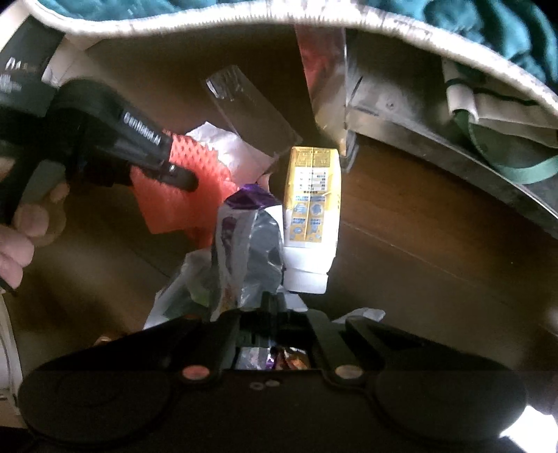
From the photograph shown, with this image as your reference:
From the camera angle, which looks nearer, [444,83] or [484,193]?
[444,83]

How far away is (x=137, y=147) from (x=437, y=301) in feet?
0.938

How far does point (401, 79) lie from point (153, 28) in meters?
0.166

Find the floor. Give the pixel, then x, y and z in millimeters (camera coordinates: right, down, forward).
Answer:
[419, 244], at (149, 8, 236)

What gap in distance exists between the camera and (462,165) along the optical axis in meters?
0.153

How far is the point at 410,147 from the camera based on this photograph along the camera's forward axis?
0.574 feet

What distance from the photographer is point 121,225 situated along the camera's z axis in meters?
0.337

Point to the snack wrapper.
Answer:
[244,244]

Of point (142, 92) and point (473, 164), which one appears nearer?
point (473, 164)

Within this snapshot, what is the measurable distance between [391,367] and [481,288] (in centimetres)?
24.5

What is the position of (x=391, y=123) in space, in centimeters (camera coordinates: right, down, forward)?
(8.4, -8.1, 16.0)

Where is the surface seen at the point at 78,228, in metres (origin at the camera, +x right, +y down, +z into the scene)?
(-0.349, -0.014, 0.369)

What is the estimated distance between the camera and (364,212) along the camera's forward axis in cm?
25.7

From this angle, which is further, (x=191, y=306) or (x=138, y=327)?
(x=138, y=327)

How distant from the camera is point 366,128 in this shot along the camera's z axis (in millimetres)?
183

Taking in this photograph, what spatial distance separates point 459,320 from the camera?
0.681 ft

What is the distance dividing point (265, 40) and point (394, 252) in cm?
38.9

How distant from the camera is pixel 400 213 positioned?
0.812 feet

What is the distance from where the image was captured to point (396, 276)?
0.772 feet
